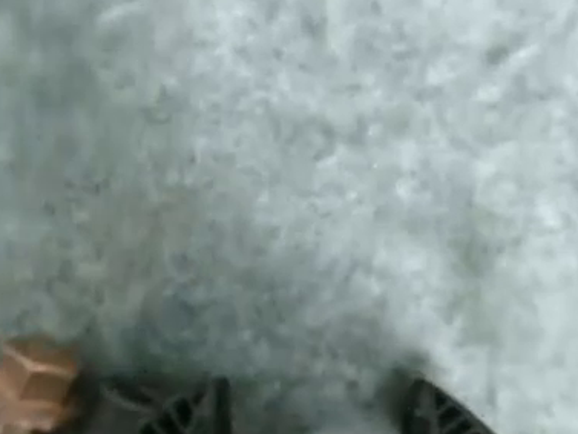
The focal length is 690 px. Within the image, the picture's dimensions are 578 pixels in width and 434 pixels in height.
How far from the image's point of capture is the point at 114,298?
0.12m

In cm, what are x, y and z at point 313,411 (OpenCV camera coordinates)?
(0.4, 3.4, 11.9)

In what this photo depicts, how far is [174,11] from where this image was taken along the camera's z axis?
5.06 inches

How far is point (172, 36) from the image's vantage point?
0.13 metres

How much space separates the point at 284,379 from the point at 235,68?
0.06 meters

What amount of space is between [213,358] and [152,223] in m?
0.03

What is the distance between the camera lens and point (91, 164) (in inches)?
5.00

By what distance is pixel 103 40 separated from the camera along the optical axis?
12.9cm

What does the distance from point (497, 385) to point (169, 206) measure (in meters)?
0.07

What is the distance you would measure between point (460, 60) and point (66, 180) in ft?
0.24

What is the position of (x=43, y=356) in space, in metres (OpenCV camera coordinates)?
(-0.042, 0.024, 0.117)

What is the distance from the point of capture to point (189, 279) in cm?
12.3

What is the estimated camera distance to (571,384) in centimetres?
11.6

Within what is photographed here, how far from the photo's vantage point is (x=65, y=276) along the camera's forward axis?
0.411ft

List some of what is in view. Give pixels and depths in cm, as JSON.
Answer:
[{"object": "hex-head bolt", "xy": [9, 430], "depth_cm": 11.6}]
